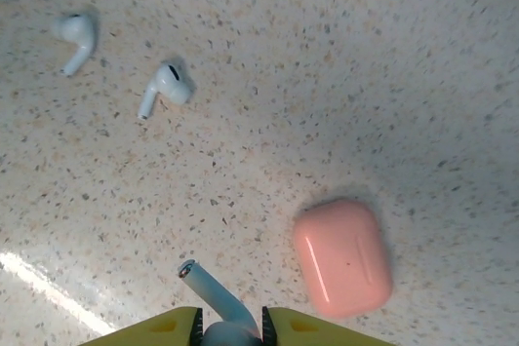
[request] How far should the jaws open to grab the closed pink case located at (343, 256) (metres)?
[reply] Best guess: 0.044 m.
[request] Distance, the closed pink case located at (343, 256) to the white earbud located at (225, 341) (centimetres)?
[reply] 12.2 cm or so.
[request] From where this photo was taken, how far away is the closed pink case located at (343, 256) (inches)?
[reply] About 7.5 in.
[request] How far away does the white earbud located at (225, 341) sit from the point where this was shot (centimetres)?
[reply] The depth is 8.4 cm.
